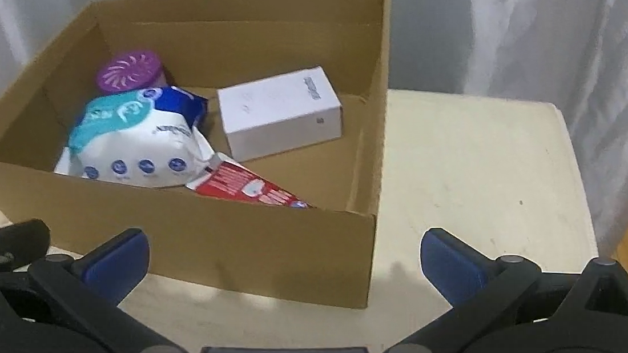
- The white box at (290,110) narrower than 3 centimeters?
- No
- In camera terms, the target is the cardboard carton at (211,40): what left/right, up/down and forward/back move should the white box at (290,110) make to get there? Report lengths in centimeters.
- Left by 7.5 centimeters, up by 6.9 centimeters and forward by 5.4 centimeters
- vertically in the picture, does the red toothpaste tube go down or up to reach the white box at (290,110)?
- Up
